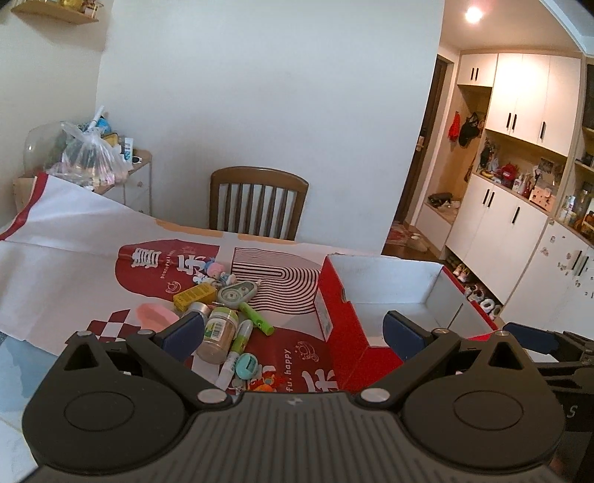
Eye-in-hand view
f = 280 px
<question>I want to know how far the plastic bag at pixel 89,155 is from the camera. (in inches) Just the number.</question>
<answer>28.1</answer>
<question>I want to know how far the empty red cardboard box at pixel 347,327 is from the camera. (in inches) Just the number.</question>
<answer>14.7</answer>
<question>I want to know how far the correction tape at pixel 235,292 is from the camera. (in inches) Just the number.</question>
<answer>19.5</answer>
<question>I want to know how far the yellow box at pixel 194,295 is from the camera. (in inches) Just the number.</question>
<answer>17.4</answer>
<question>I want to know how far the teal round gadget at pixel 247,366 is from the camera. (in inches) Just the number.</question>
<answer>14.0</answer>
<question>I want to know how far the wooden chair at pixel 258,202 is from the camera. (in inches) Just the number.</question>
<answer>52.7</answer>
